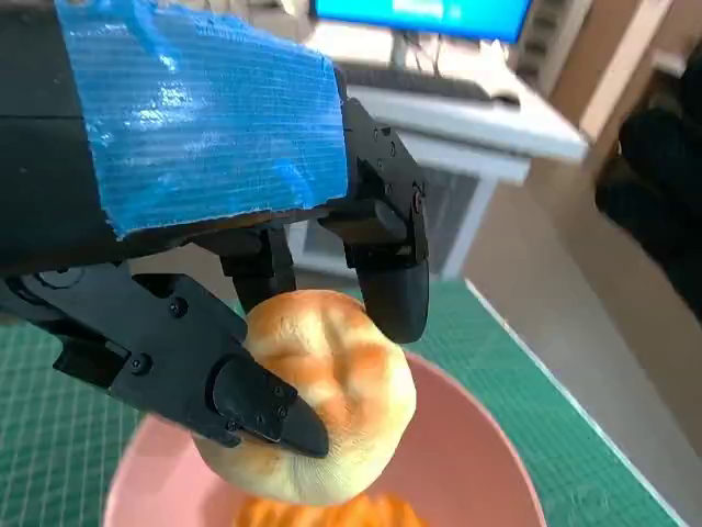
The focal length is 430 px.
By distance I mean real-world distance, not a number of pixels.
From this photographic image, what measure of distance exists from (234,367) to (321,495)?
58mm

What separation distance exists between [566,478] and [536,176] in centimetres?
294.4

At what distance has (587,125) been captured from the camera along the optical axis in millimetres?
3134

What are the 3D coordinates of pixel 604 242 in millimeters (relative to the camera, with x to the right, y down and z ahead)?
(1379, -131, 2307)

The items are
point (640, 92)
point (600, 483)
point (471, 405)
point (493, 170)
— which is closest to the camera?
point (471, 405)

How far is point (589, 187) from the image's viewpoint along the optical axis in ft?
9.69

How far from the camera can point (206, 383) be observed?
96mm

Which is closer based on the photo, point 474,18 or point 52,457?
point 52,457

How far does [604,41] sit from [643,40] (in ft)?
1.41

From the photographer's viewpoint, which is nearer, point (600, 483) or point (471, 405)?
point (471, 405)

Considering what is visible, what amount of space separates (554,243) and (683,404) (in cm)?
95.8

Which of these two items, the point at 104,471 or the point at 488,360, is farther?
the point at 488,360

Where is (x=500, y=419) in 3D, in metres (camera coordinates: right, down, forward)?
(0.128, 0.130, 0.364)

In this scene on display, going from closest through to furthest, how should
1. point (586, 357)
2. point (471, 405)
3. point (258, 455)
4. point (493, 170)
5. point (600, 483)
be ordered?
point (258, 455) → point (471, 405) → point (600, 483) → point (493, 170) → point (586, 357)

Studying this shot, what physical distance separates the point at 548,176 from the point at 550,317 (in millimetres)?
1665

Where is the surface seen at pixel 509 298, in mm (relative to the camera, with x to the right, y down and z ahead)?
(640, 127, 1721)

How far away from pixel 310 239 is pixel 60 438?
1.27 metres

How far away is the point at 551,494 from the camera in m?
0.32

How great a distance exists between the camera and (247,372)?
0.10m

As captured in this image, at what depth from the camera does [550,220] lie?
2.40 m

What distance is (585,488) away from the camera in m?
0.32

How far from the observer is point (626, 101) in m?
2.79

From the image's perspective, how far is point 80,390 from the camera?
31.3 cm
